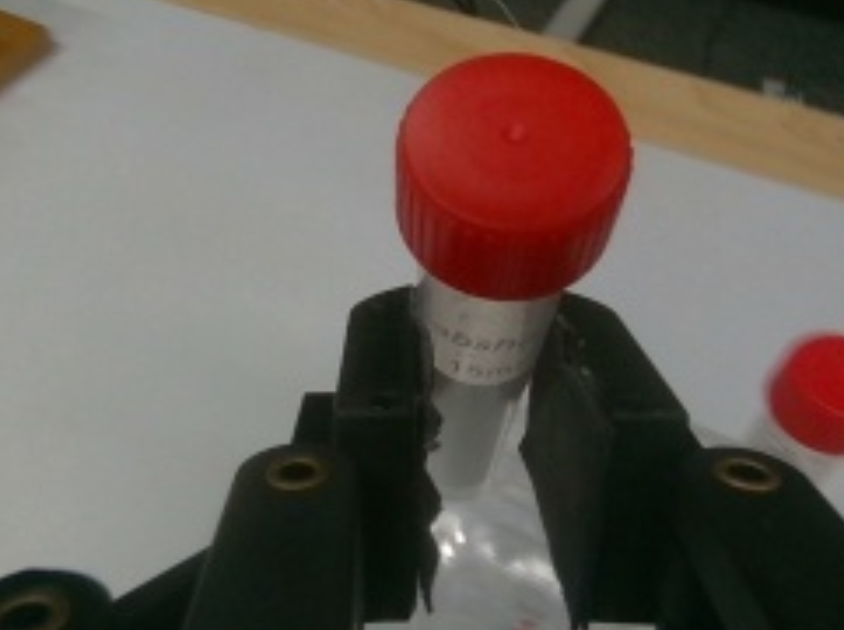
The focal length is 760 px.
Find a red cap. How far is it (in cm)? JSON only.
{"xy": [513, 134], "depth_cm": 6.0}
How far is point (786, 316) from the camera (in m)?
0.30
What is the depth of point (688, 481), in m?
0.07
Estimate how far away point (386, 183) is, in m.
0.35
